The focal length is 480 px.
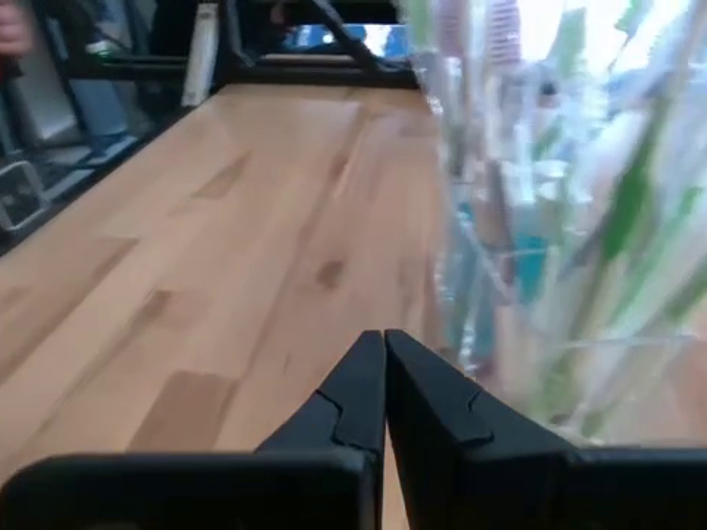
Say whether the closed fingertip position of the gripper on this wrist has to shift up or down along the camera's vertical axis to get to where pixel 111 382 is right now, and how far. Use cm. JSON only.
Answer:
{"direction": "down", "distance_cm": 4.4}

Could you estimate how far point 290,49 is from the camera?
2.413 ft

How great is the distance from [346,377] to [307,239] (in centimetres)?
28.5

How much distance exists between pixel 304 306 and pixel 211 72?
0.492 metres

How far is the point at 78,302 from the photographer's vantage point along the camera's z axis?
30.0cm

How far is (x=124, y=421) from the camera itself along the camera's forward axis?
9.00 inches

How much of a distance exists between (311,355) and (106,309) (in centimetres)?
13.7

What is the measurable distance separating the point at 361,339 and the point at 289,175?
36.4 centimetres

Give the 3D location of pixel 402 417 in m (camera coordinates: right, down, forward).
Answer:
(0.009, 0.027, 0.083)

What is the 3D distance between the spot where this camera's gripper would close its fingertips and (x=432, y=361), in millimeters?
24

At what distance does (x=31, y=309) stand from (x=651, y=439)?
353mm

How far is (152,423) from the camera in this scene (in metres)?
0.228

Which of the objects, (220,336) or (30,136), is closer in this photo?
(220,336)

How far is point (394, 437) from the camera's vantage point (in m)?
0.090

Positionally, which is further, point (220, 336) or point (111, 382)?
point (220, 336)

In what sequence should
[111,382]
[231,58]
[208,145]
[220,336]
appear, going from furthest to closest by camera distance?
[231,58] > [208,145] > [220,336] > [111,382]

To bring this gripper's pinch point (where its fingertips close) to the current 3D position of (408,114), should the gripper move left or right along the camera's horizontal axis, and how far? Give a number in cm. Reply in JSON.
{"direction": "right", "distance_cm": 5.8}

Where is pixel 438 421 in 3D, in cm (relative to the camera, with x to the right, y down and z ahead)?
(1.1, 2.1, 6.5)

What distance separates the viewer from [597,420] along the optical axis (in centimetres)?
22.8

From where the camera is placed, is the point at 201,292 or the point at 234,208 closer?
the point at 201,292

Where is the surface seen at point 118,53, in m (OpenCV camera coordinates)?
(-0.384, -0.345, 0.761)

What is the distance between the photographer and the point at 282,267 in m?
0.331

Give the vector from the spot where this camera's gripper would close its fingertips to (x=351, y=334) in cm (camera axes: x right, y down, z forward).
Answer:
(-1.0, 2.2, 16.8)

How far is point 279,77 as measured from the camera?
696 mm

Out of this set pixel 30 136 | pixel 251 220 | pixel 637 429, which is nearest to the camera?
pixel 637 429

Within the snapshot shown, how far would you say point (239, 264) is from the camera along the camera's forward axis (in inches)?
13.11

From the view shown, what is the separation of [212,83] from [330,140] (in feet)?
0.888
